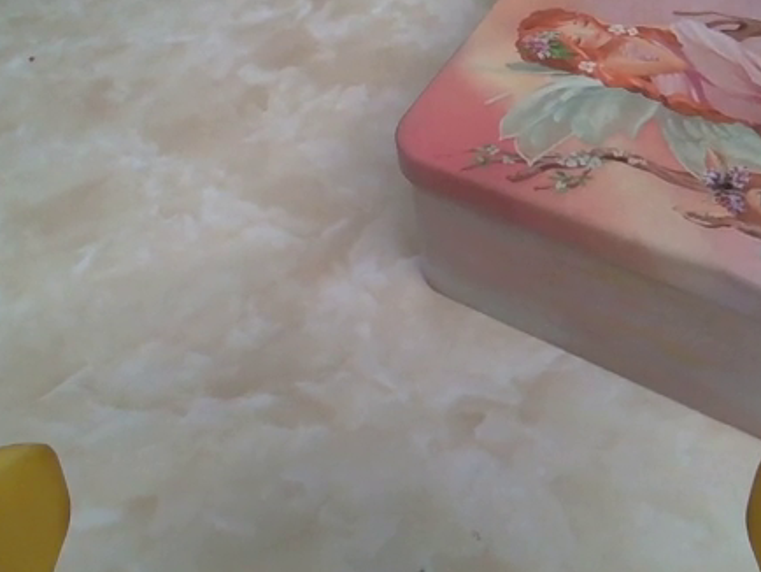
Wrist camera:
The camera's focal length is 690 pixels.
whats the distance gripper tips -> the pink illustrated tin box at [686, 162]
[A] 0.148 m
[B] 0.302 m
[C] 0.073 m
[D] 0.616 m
[A] 0.148 m
